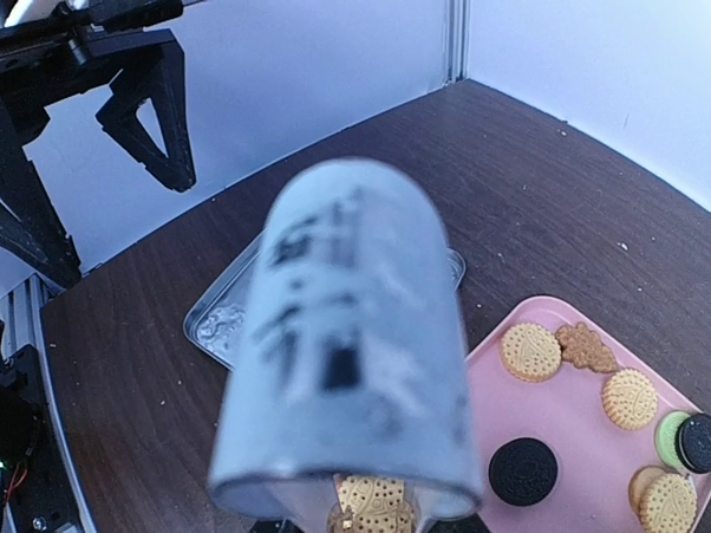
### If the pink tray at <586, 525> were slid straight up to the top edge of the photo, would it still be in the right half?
yes

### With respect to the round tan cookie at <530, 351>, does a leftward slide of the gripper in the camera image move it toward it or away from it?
away from it

